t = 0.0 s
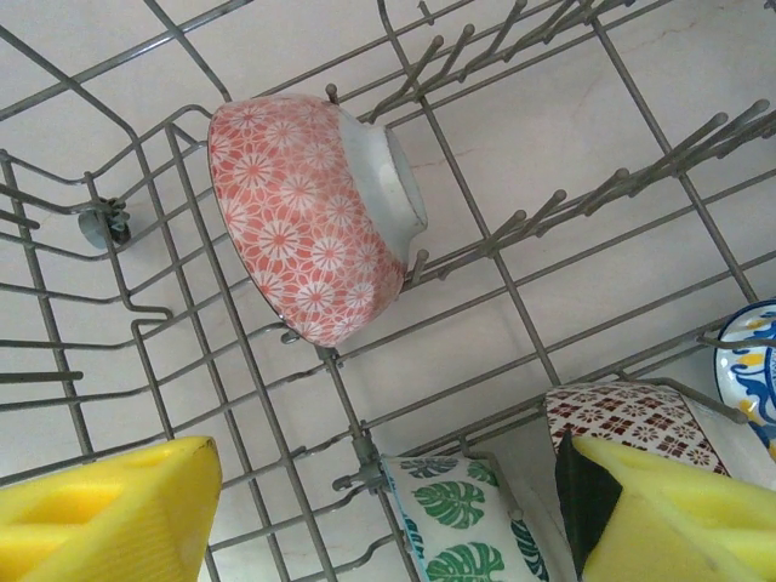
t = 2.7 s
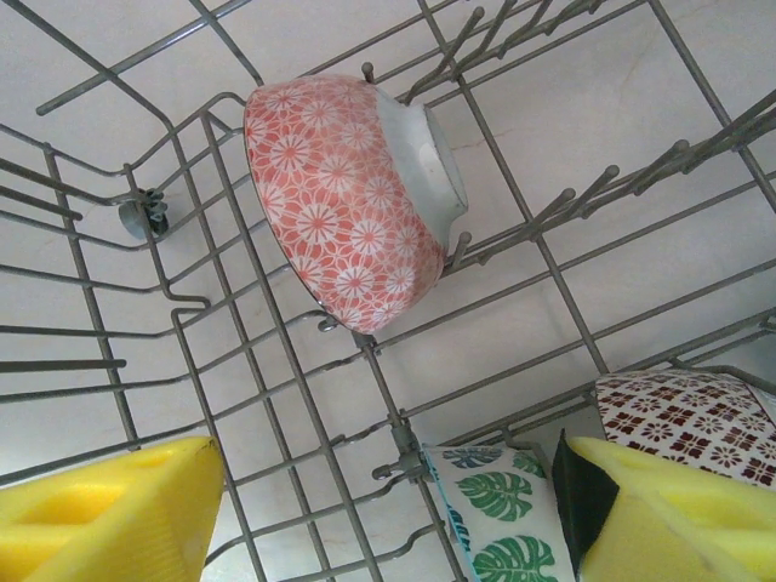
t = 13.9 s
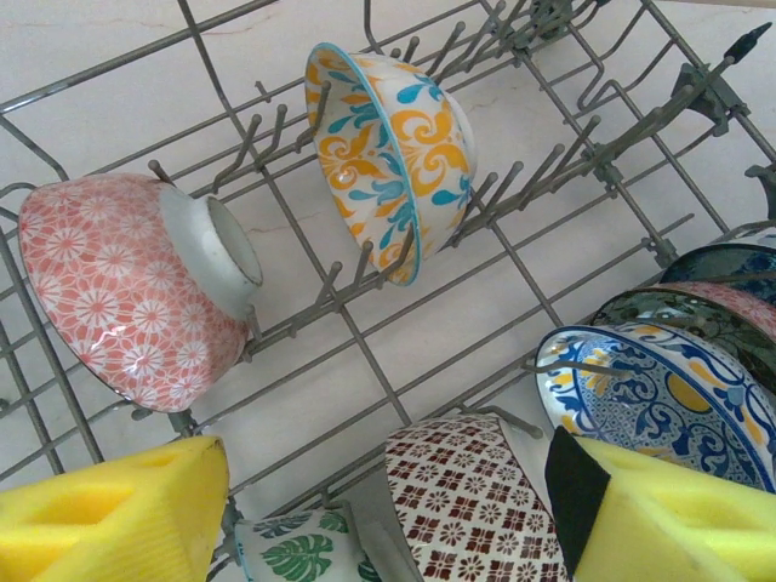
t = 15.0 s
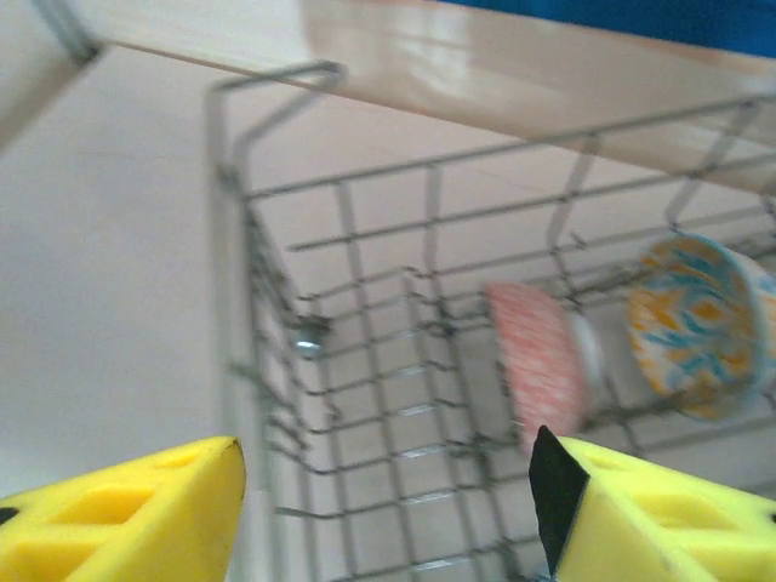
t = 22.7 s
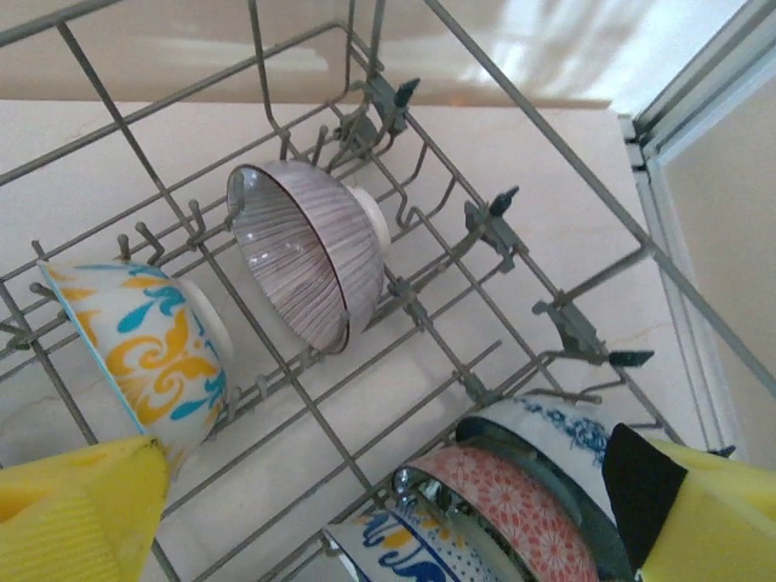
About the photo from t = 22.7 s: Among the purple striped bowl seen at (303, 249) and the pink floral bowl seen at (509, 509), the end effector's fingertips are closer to the pink floral bowl.
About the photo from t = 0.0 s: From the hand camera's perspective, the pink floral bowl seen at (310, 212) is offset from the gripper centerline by 2.2 centimetres up.
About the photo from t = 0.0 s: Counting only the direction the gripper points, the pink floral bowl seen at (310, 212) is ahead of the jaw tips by 9.2 centimetres.
